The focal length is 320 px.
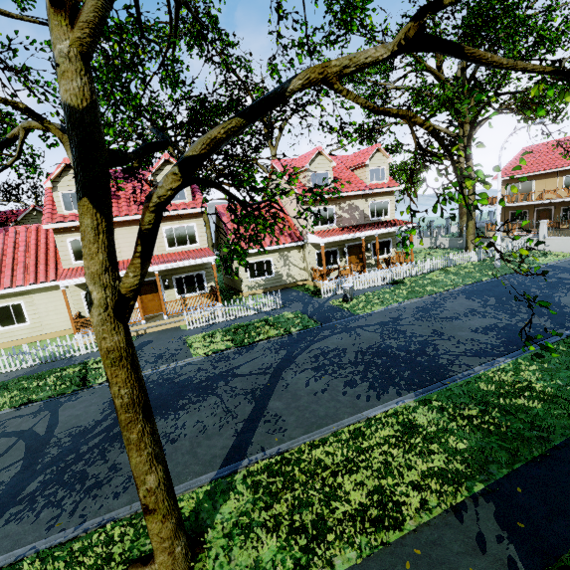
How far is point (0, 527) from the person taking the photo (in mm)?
5883

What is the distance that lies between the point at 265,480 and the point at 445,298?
1447cm

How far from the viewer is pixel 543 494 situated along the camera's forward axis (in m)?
5.36

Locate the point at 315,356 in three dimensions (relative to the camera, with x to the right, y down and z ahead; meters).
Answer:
(1.14, 2.72, 11.97)

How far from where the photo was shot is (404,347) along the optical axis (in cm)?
1187

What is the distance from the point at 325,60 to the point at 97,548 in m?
9.99

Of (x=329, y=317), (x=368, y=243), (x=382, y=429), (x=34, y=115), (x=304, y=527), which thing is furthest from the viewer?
(x=368, y=243)

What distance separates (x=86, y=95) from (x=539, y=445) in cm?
938

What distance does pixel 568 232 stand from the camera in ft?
105

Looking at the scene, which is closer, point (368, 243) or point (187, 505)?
point (187, 505)

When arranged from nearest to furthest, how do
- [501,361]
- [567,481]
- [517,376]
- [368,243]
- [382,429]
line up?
1. [567,481]
2. [382,429]
3. [517,376]
4. [501,361]
5. [368,243]

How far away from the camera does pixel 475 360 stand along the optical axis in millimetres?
10369

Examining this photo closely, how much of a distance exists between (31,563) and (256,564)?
3.96 metres

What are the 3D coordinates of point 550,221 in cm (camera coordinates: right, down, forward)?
(2652, -630, 3313)

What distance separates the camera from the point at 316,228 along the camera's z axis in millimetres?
23129

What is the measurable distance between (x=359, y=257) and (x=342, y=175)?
20.9 ft

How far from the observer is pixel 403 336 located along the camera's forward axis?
42.2ft

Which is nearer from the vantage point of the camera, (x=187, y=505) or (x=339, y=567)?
(x=339, y=567)

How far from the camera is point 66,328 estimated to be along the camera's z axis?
1818 centimetres

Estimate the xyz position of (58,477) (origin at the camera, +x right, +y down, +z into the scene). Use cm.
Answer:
(-528, 450, 706)

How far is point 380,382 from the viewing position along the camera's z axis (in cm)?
966

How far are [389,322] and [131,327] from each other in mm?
13343
